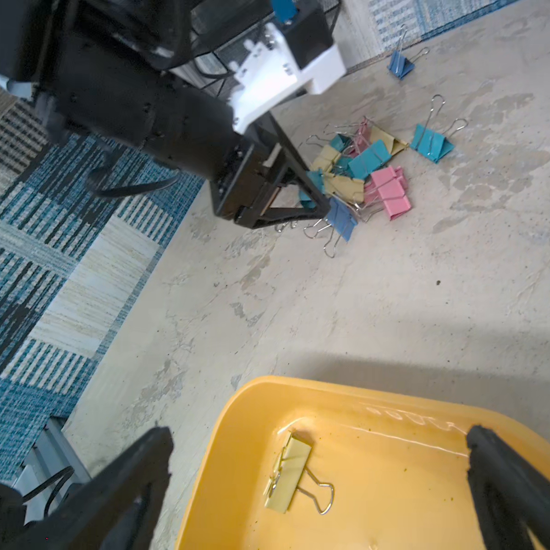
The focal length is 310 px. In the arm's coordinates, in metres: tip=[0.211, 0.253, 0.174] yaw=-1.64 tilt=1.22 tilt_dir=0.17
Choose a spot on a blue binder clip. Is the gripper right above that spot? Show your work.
Blue binder clip: pixel (432, 144)
Where the gripper would land: (453, 500)
Error right in the picture ≈ 0.063 m, after correcting for the viewing angle (in raw pixels, the point is left of the landing spot)
Error up in the picture ≈ 0.303 m
Picture right, in the arm's axes = (cos(yaw), sin(yaw)) = (cos(-1.64), sin(-1.64)) = (-0.069, -0.998)
Picture up, in the arm's axes = (-sin(yaw), cos(yaw)) = (0.998, -0.069)
Move = error right * picture right + error up * picture up = 0.063 * (-0.069, -0.998) + 0.303 * (0.998, -0.069) = (0.298, -0.084) m
New position = tip + move = (0.211, 0.253) + (0.298, -0.084) = (0.509, 0.169) m
Length of the move = sqrt(0.298^2 + (-0.084)^2) = 0.310 m
Lined up (within 0.02 m)? 0.310 >= 0.02, so no
